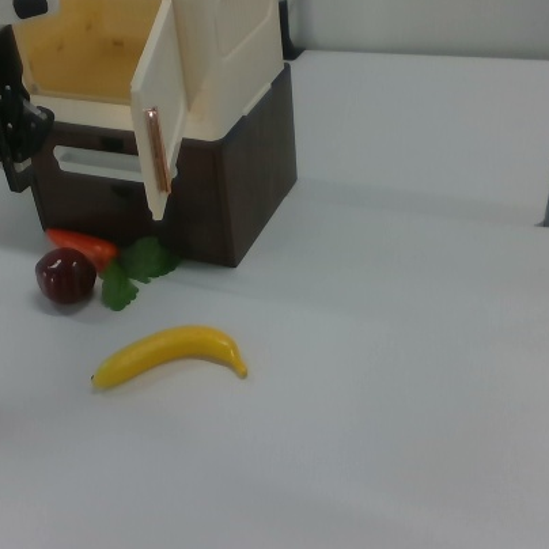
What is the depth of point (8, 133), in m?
0.863
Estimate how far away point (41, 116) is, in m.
0.829
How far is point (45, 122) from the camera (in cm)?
83.6
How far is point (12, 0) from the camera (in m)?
0.780
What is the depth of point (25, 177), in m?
0.887
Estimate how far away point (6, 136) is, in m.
0.849
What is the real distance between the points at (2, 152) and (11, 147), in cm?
2.0
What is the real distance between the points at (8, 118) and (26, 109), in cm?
2.4
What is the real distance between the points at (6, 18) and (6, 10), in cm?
0.8
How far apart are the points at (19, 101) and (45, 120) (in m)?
0.031
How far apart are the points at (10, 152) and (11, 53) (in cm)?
10.7
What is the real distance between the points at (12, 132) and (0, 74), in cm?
7.7
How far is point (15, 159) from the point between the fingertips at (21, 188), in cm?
4.4
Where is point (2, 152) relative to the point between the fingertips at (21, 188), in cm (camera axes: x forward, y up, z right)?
-3.0, 3.6, -1.4
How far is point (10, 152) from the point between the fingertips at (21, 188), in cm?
5.3
